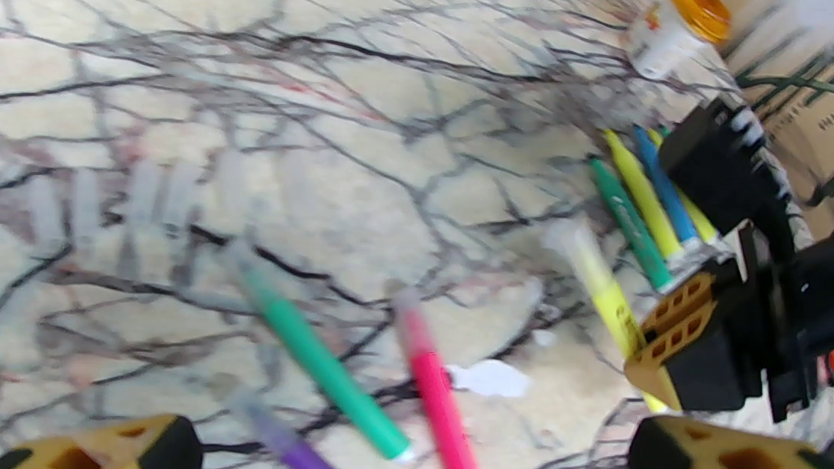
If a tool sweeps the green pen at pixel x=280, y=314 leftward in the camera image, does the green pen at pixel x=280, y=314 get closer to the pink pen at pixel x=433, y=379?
no

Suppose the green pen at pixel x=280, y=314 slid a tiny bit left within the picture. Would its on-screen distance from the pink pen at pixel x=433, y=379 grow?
yes

